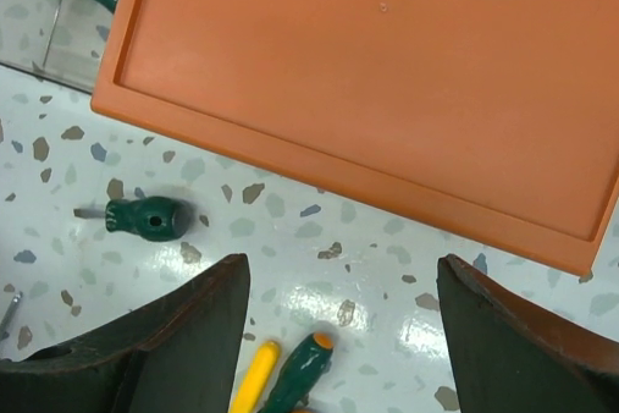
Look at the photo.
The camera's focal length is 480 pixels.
I need the approach-axis distance from the fingertips to the chest. -> 9.3 cm
Which side would I find the chest on relative to my fingers, left or right? -> right
